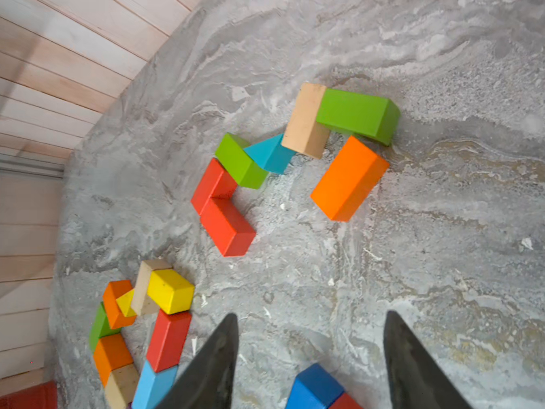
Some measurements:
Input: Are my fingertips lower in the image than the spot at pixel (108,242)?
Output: yes
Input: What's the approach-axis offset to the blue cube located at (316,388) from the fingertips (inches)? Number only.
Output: 2
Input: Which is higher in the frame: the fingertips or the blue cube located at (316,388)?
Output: the fingertips
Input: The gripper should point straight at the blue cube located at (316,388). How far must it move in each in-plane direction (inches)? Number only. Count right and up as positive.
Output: (0, -5)
